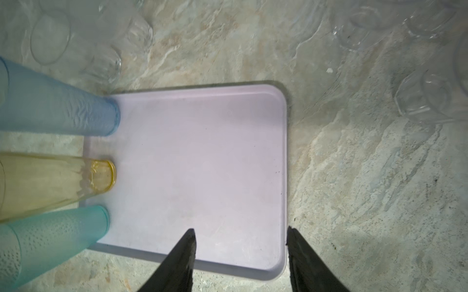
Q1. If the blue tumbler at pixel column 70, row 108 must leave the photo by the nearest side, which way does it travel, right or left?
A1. left

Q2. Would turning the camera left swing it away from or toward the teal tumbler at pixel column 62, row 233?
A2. toward

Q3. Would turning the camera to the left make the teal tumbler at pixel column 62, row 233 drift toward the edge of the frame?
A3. no

